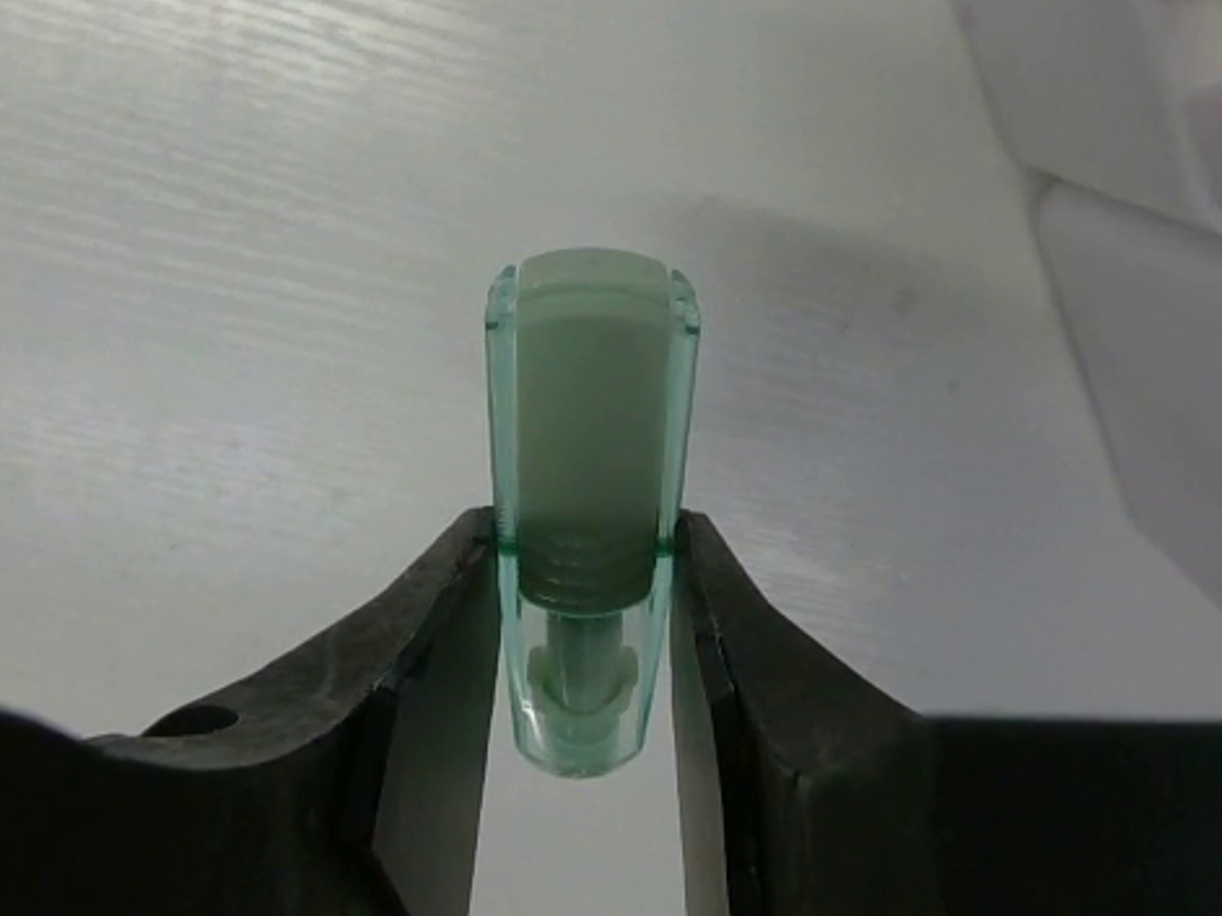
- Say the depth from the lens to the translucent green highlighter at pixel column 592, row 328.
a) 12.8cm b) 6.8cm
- a
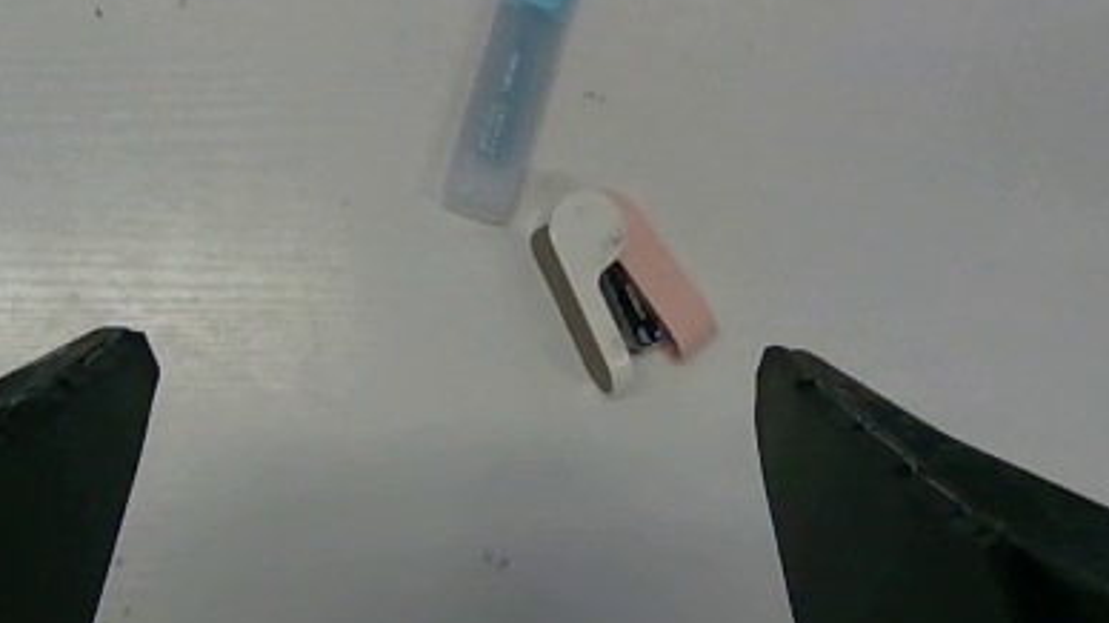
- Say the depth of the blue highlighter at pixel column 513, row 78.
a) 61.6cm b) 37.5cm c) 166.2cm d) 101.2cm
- b
